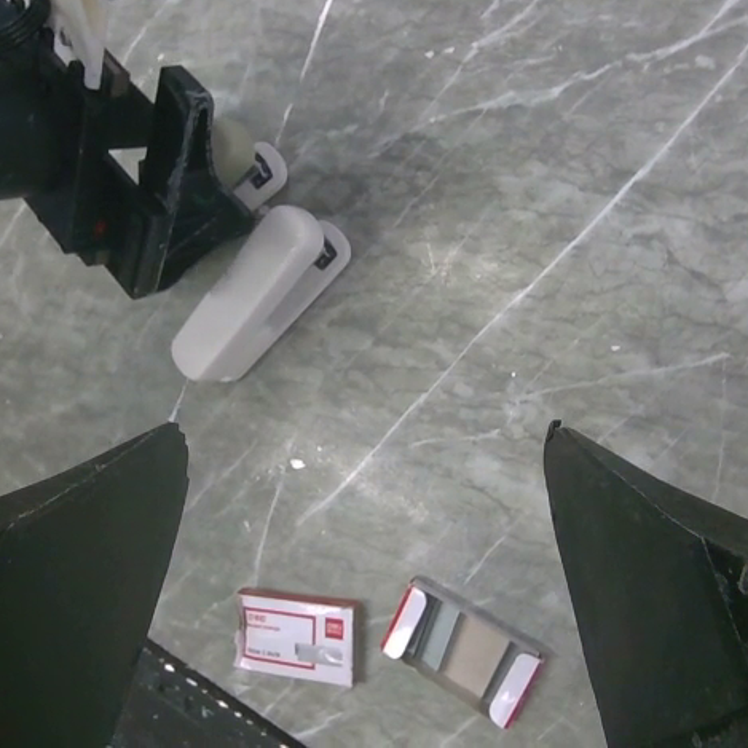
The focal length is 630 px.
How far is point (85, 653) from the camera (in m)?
0.099
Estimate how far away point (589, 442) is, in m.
0.128
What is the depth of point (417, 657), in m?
0.308
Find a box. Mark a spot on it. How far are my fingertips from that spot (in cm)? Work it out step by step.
Where the fingertips would meet: at (366, 440), depth: about 14.9 cm
Box: at (292, 635), depth: about 31.9 cm
Ahead = object depth - fingertip depth = 31.9 - 14.9 = 17.0 cm
Right of the fingertips: about -4.4 cm
Down from the fingertips: about 12.1 cm
Straight-line distance = sqrt(ahead^2 + right^2 + down^2) = sqrt(17.0^2 + (-4.4)^2 + 12.1^2) = 21.3 cm
